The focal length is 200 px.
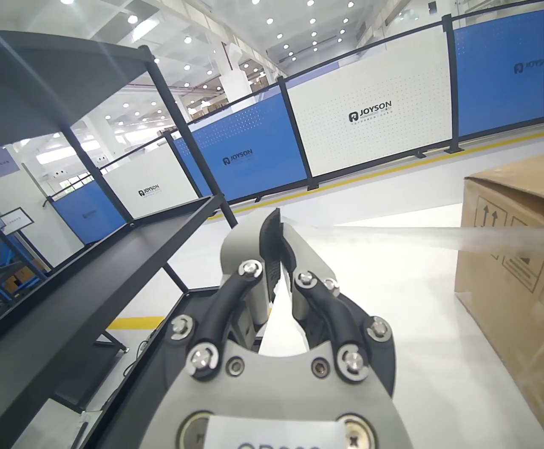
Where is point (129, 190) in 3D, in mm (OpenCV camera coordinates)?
(-2099, -483, 2792)

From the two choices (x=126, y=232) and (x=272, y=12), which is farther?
(x=272, y=12)

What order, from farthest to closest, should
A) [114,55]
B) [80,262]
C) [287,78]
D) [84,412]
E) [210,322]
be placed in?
[287,78], [84,412], [80,262], [114,55], [210,322]

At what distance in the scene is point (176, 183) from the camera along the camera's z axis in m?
2.609

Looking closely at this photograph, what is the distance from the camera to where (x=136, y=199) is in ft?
9.324

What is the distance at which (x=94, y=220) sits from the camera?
10.031 feet

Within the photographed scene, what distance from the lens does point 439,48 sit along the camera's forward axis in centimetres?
156.6

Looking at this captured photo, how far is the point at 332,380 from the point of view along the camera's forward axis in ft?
0.185

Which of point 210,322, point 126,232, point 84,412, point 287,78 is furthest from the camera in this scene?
point 287,78

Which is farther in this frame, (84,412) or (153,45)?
(153,45)

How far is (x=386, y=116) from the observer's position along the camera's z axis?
1923mm

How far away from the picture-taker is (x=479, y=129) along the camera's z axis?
1.811 metres

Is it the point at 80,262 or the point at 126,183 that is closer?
the point at 80,262

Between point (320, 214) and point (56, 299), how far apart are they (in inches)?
68.24

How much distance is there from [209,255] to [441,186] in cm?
203.4

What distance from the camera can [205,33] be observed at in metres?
3.512

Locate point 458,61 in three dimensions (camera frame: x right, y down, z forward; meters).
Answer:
(1.574, -1.429, 1.579)

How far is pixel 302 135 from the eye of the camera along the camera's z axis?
7.040ft

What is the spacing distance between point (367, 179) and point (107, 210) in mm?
3620

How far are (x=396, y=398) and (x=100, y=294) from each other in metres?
0.426

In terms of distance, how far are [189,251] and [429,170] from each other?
7.991 feet

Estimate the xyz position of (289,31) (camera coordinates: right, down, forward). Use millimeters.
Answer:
(250, -4420, 4419)

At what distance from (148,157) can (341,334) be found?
306.7 centimetres
